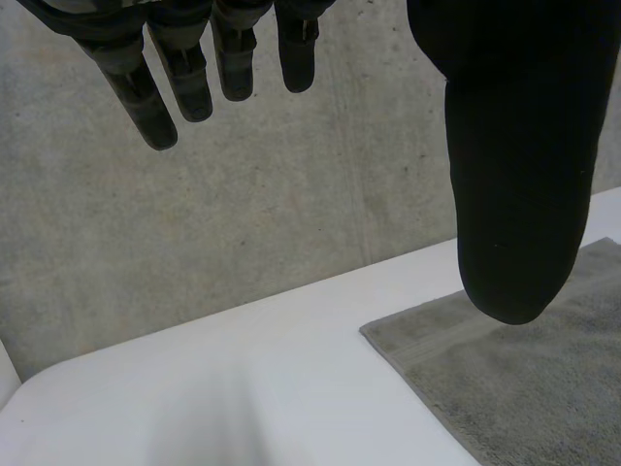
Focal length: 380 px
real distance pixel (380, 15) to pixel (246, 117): 27.6 cm.
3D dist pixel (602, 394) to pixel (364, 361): 20.4 cm.
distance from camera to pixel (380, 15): 61.0 cm.
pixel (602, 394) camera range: 29.3 cm.
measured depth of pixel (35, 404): 46.8 cm.
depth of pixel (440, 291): 52.4 cm.
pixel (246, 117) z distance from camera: 57.9 cm.
